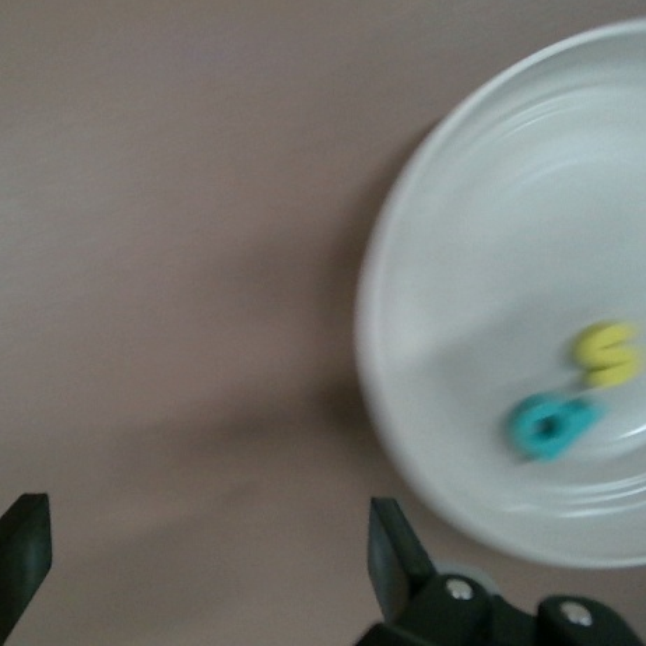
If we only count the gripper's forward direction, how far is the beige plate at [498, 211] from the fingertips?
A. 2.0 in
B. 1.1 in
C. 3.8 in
A. 2.0 in
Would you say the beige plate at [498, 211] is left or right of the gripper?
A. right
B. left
A. right
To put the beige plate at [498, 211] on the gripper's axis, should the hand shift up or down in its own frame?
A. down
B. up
B. up
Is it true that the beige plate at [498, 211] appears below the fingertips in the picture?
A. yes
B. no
B. no
